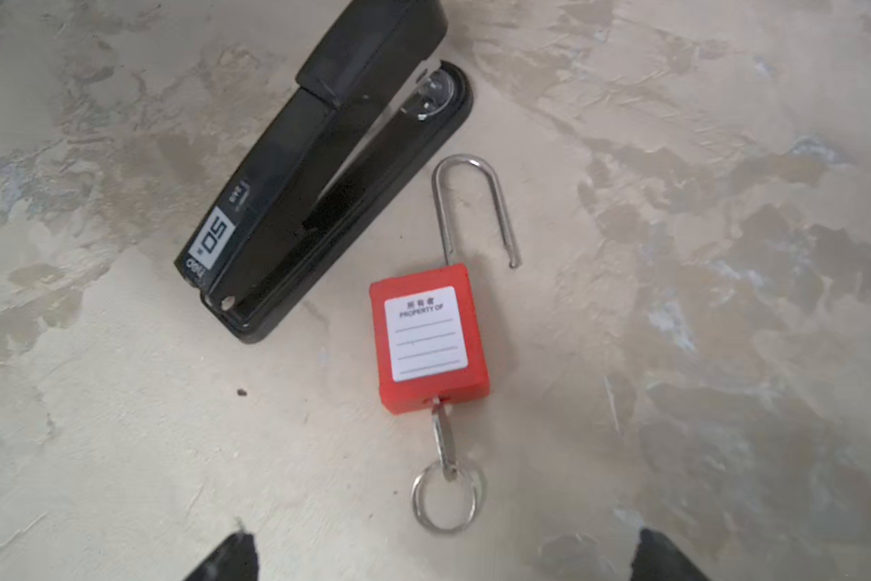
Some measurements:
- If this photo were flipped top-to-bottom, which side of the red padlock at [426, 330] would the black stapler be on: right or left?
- left
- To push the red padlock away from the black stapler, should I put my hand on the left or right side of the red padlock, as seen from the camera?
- left
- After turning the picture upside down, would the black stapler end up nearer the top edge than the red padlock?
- no
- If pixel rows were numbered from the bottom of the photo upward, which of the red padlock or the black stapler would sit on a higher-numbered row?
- the black stapler
